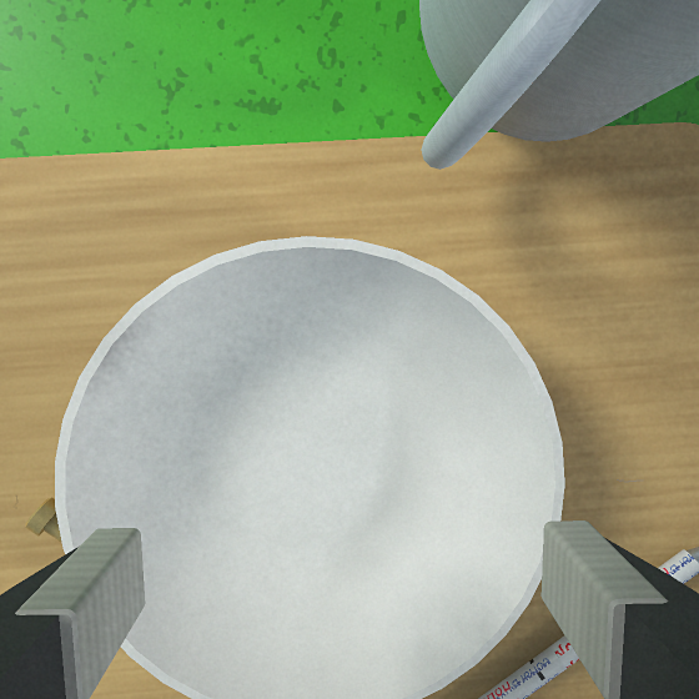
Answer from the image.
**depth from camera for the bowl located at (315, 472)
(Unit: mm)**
approximately 200 millimeters

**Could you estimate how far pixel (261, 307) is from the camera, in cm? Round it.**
approximately 18 centimeters

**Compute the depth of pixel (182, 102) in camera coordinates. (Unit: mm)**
approximately 186 millimeters

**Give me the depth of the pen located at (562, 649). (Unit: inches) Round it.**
approximately 8 inches

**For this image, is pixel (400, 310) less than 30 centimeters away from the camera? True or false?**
true

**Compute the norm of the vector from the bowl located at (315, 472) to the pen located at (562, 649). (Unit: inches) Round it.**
approximately 5 inches

